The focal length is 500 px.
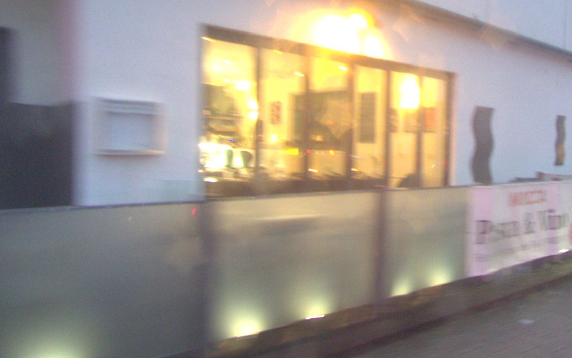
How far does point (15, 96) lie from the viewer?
17.6 ft

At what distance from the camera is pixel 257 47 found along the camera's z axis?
5.64m

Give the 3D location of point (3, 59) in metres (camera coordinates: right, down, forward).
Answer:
(-2.69, -1.12, 5.26)

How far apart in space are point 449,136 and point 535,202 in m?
2.97

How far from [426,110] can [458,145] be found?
1289 millimetres

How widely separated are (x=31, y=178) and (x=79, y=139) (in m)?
1.02

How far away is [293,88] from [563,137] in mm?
6192

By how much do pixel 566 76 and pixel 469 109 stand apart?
3607mm

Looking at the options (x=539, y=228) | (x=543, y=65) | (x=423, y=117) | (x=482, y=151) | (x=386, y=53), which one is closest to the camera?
(x=539, y=228)

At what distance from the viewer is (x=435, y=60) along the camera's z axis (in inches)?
288

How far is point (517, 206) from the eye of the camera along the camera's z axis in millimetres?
4704

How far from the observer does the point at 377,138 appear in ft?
32.3

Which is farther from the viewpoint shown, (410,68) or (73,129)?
(410,68)

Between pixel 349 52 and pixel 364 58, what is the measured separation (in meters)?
0.33

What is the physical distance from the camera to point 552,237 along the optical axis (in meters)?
5.15

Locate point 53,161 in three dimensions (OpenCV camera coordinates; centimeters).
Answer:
(-220, -17, 520)

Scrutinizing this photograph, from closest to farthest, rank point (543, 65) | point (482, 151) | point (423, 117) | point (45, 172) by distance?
point (45, 172)
point (423, 117)
point (482, 151)
point (543, 65)

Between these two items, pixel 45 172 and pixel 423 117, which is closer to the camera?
pixel 45 172

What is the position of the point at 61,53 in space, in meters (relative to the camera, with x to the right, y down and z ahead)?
(-2.14, -1.18, 5.21)

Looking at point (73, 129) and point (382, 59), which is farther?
point (382, 59)

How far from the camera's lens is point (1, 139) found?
5336 mm

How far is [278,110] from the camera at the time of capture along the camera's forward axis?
12726 millimetres

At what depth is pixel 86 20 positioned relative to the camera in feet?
15.1
